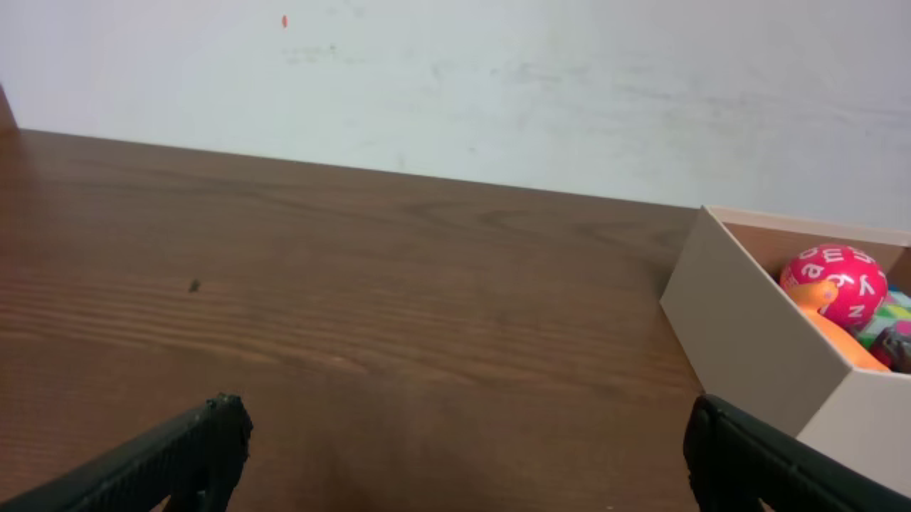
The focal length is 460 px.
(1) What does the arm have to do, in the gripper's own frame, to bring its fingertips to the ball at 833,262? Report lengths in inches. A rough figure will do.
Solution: 11 right, then 3 down, then 9 forward
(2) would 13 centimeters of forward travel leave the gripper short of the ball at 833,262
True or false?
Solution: True.
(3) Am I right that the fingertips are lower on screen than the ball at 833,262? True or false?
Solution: True.
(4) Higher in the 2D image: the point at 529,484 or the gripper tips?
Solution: The gripper tips.
